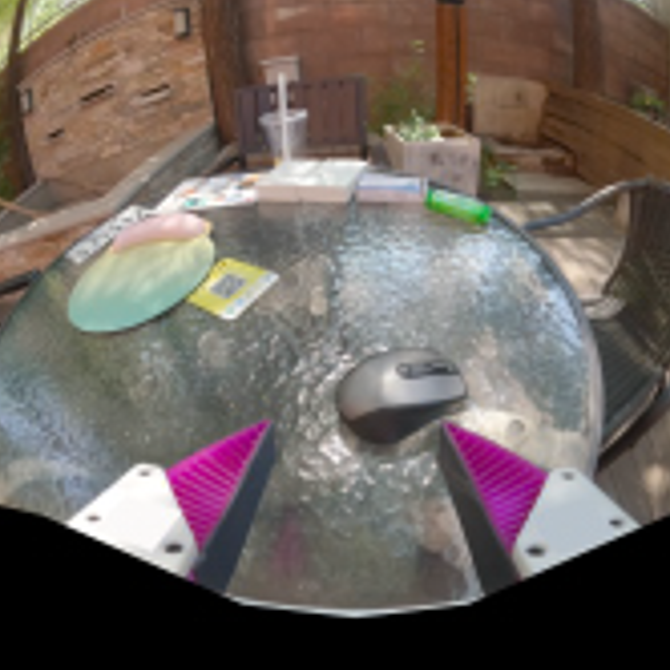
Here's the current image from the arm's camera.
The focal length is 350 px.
So how far is the surface at (78, 187) from the surface at (502, 276)? In millimetres, please. Just the number. 4383
What margin of depth does the surface at (78, 187) have over the surface at (502, 276)? In millimetres, please. Just the number. 2614
What's the distance between the surface at (377, 179) and the surface at (147, 86)? In millimetres, please. Just the number. 3315
Range to the surface at (377, 179)? In millimetres, please. Just the number. 506
For the surface at (147, 86) and the surface at (179, 224), whose distance to the camera is larger? surface at (147, 86)
